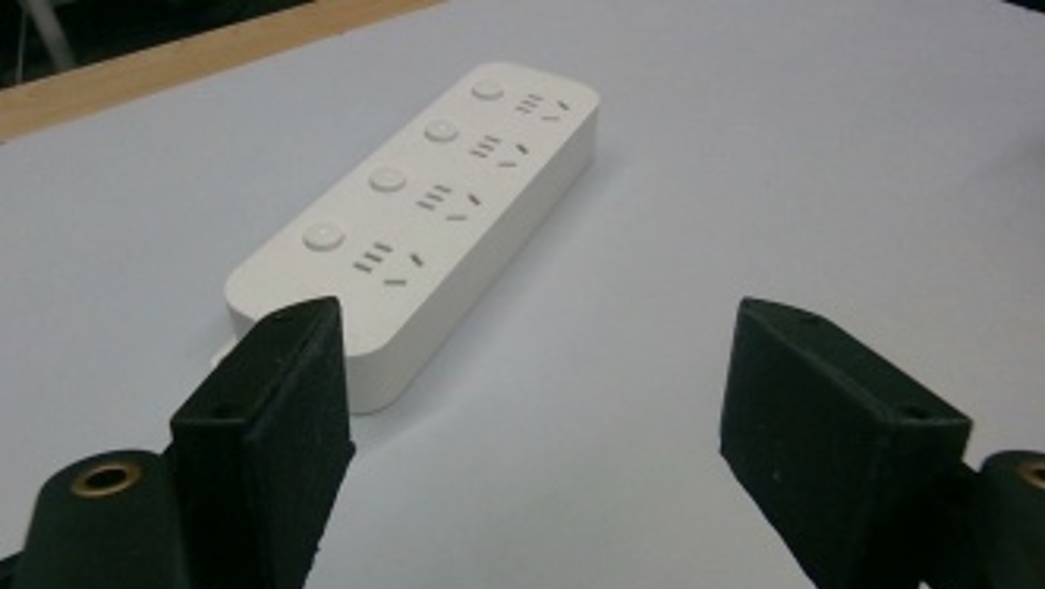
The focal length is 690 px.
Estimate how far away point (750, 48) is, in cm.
42.8
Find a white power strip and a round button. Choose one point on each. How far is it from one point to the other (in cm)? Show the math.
White power strip: pixel (401, 244), depth ≈ 25.7 cm
Round button: pixel (325, 234), depth ≈ 25.6 cm
Difference in the image plane ≈ 2.8 cm
Depth difference = 25.7 - 25.6 = 0.1 cm
Distance = sqrt(difference in the image plane^2 + depth difference^2) = sqrt(2.8^2 + 0.1^2) = 2.8 cm
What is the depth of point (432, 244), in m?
0.258
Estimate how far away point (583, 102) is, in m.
0.323
